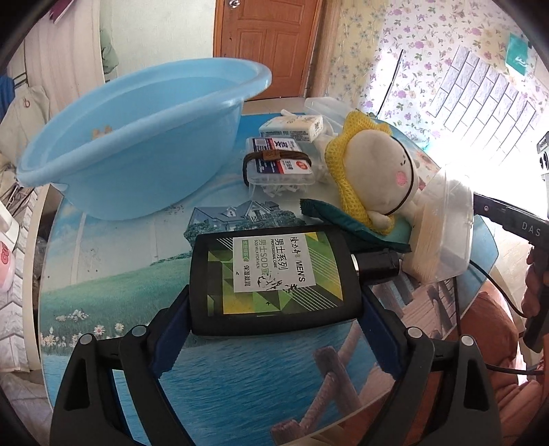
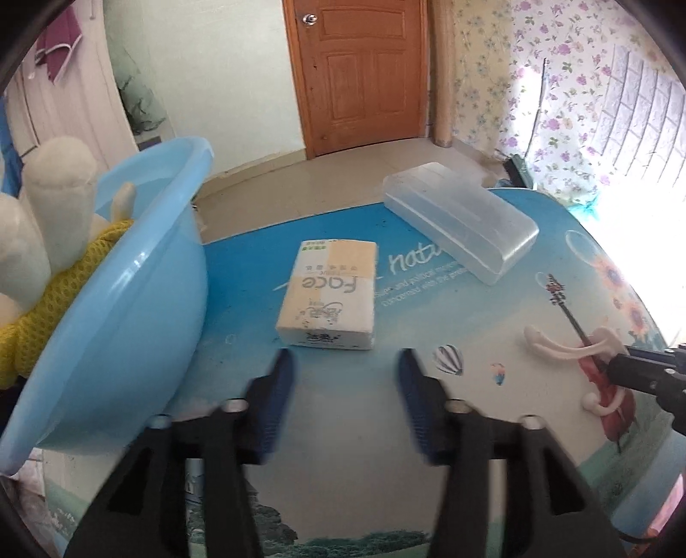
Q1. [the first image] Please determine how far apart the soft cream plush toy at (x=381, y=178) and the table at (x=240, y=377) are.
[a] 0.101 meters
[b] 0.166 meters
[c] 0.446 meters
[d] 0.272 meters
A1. [b] 0.166 meters

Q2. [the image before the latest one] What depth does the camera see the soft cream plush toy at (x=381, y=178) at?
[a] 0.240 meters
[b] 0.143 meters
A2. [b] 0.143 meters

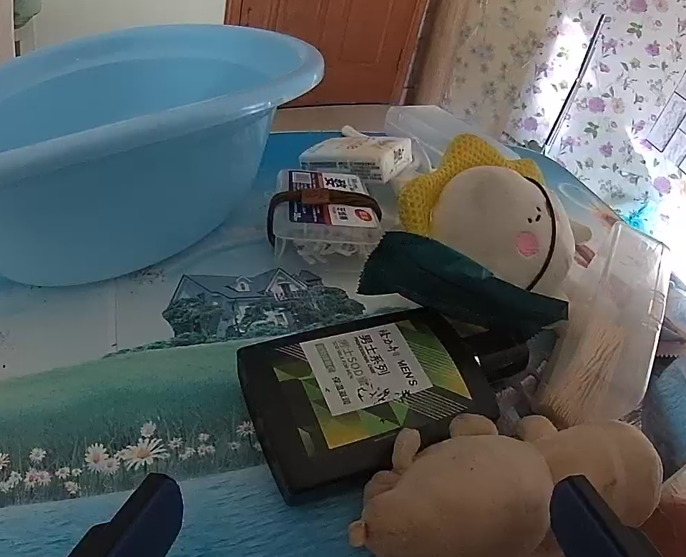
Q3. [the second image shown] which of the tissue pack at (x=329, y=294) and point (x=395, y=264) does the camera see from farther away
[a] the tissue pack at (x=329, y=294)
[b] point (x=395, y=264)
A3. [b] point (x=395, y=264)

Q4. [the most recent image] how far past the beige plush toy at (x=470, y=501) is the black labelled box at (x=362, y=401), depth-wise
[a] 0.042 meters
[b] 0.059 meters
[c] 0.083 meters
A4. [a] 0.042 meters

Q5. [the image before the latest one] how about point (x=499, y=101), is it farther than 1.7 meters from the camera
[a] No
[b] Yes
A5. [a] No

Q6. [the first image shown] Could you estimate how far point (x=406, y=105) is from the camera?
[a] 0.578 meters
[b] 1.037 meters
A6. [b] 1.037 meters

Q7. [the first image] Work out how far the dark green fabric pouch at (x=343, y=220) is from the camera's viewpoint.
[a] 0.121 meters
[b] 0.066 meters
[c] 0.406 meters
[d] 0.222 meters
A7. [a] 0.121 meters

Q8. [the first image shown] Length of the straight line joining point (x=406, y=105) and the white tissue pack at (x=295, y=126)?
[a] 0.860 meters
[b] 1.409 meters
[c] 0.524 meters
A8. [b] 1.409 meters

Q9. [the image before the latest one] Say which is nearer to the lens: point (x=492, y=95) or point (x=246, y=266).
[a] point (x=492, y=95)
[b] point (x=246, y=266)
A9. [b] point (x=246, y=266)

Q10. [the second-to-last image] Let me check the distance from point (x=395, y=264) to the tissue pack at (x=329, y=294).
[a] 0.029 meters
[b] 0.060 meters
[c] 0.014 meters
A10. [b] 0.060 meters

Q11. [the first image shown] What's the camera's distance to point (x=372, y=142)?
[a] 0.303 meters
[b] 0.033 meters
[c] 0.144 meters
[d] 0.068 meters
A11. [c] 0.144 meters

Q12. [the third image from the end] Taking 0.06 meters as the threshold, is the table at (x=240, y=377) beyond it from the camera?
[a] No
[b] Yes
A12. [b] Yes

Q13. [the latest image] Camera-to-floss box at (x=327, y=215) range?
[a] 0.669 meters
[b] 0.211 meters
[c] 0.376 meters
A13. [b] 0.211 meters

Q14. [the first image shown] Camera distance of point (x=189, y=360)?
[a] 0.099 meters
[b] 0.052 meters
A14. [a] 0.099 meters

